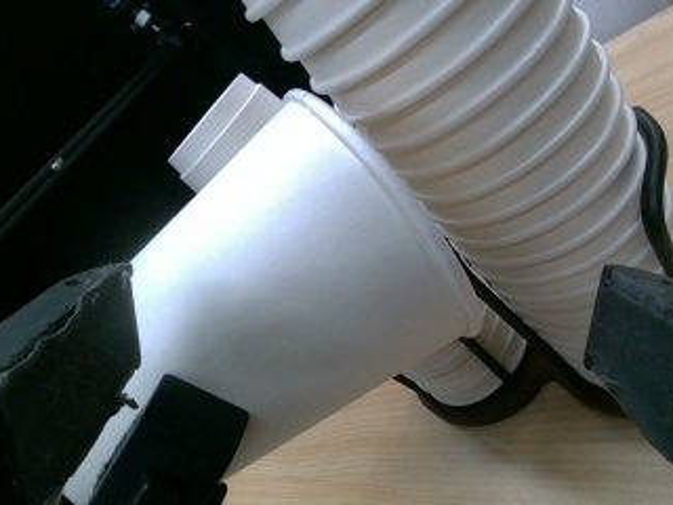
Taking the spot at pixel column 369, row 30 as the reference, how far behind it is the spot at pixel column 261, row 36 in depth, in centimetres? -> 128.7 centimetres
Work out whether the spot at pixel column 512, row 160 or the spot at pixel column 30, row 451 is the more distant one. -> the spot at pixel column 512, row 160
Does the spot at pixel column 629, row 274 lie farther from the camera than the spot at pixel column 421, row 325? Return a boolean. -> false
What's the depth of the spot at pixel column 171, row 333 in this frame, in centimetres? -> 10.7 centimetres
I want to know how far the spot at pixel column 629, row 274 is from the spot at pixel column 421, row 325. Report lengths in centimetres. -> 4.6 centimetres
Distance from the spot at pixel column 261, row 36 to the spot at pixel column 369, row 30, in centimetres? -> 144.6 centimetres
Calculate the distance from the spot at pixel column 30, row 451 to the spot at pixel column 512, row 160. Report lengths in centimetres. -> 14.8 centimetres
